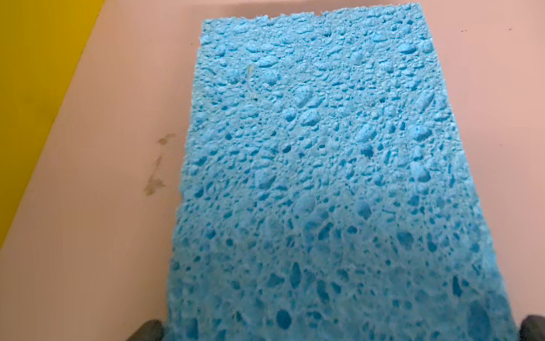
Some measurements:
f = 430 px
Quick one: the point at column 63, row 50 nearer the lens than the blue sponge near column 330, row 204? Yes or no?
No

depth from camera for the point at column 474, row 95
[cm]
13 cm

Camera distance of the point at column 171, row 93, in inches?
6 in

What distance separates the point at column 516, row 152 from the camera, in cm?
12 cm

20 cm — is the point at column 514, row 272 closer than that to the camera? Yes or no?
Yes

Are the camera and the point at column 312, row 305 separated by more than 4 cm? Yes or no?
Yes

